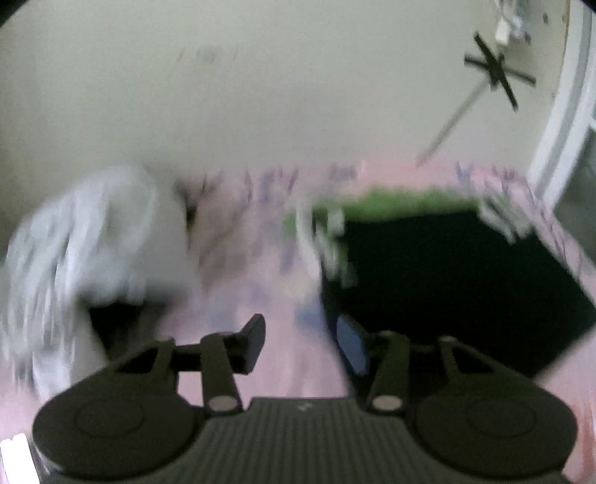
hey which is further back, the dark garment at column 447, row 290 or the pink sheet at column 291, row 376
Answer in a sentence.
Of the two, the dark garment at column 447, row 290 and the pink sheet at column 291, row 376, the farther is the dark garment.
Has the spot at pixel column 120, row 201 got more than 11 centimeters of space between it and the camera?
Yes
please estimate depth for the spot at pixel column 432, row 80
Answer in a sentence.
In this image, the depth of the spot at pixel column 432, row 80 is roughly 36.8 centimeters.
Between the dark garment at column 447, row 290 and the pink sheet at column 291, row 376, how far is it? Answer in a sentence.
The estimated distance from the dark garment at column 447, row 290 to the pink sheet at column 291, row 376 is 19.6 centimeters.
